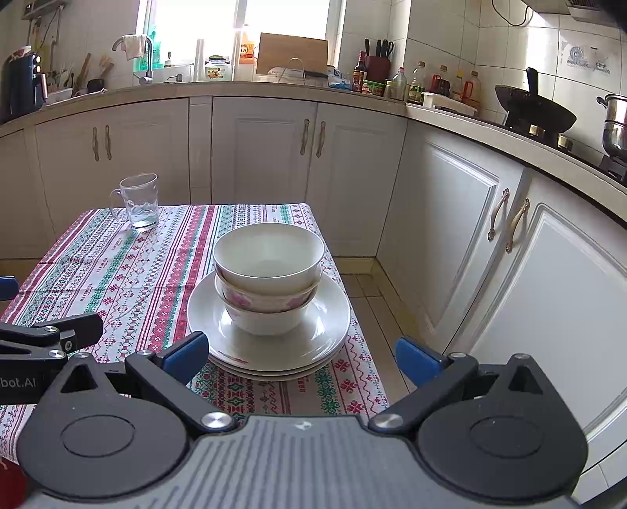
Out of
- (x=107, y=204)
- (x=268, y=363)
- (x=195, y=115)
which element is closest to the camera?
(x=268, y=363)

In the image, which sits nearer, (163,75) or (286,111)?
(286,111)

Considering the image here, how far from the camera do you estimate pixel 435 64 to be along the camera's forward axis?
1043 mm

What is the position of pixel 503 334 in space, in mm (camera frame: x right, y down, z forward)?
(503, 166, 596)

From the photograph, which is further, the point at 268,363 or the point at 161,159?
the point at 161,159

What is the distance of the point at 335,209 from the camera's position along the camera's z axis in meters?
1.204

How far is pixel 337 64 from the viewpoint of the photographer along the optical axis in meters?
1.222

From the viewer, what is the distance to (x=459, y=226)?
766 millimetres

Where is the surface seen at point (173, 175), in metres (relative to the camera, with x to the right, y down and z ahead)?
(-0.501, -0.360, 1.005)

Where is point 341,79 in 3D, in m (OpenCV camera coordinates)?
(0.190, -0.949, 1.230)

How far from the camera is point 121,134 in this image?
0.862 meters

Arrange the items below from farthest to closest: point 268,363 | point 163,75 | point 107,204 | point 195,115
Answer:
point 163,75, point 107,204, point 195,115, point 268,363

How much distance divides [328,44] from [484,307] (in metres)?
1.456

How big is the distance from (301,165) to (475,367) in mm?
1084

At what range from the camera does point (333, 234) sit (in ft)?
4.204

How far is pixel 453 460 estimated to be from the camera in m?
0.039

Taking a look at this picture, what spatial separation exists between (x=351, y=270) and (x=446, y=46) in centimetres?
127.5

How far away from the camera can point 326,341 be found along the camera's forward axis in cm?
29.6

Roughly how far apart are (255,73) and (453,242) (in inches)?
45.62

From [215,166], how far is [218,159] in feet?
0.110

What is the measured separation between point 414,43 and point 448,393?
4.958 feet

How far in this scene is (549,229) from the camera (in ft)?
1.502
